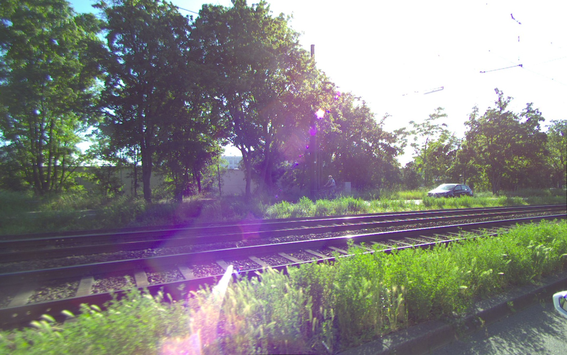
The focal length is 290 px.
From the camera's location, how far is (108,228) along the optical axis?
25.8 feet

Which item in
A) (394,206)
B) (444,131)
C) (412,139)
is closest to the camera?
(394,206)

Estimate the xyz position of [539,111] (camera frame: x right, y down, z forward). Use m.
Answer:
(26.91, -6.99, 30.84)

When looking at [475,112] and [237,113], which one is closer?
[237,113]

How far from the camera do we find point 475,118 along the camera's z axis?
29375mm

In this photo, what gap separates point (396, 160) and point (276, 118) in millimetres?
22422

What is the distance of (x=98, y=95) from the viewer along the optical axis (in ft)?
48.4

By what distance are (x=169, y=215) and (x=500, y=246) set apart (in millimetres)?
8431

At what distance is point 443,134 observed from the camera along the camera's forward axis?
47.0 meters

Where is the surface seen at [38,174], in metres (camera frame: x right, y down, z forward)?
(-17.68, -0.32, 20.81)

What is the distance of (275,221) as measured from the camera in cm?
965

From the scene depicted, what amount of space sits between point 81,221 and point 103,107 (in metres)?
8.96

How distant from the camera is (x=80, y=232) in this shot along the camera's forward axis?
274 inches

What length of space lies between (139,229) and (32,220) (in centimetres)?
267

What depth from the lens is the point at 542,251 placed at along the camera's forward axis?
173 inches

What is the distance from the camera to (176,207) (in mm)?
9423

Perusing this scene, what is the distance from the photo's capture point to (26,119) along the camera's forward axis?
18.6 meters

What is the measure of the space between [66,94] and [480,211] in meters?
20.6

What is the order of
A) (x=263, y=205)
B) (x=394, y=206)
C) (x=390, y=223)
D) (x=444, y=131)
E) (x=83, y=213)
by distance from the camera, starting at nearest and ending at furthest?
1. (x=83, y=213)
2. (x=390, y=223)
3. (x=263, y=205)
4. (x=394, y=206)
5. (x=444, y=131)

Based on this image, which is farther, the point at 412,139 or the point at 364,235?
the point at 412,139

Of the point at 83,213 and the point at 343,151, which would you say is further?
the point at 343,151

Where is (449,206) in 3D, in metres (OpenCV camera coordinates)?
(8.99, 1.41, 15.98)

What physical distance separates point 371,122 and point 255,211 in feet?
97.6
